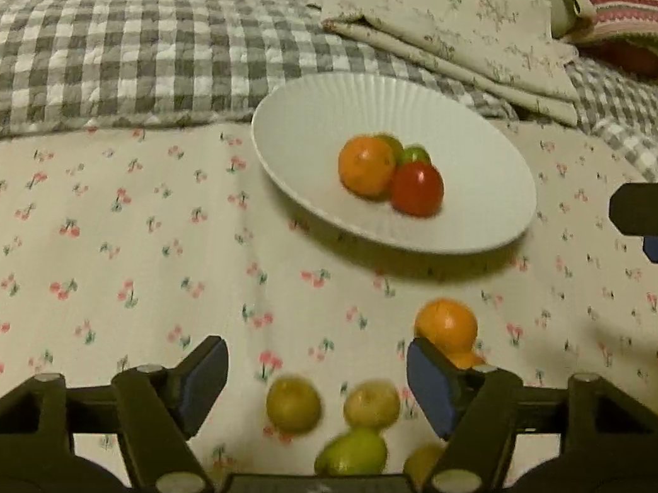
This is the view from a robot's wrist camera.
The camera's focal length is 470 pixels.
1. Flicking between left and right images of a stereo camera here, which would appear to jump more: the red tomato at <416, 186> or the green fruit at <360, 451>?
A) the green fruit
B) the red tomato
A
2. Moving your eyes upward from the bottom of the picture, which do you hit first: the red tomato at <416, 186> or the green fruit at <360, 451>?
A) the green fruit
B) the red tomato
A
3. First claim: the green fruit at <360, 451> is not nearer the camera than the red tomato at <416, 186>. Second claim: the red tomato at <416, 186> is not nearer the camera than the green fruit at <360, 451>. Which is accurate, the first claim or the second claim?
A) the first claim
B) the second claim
B
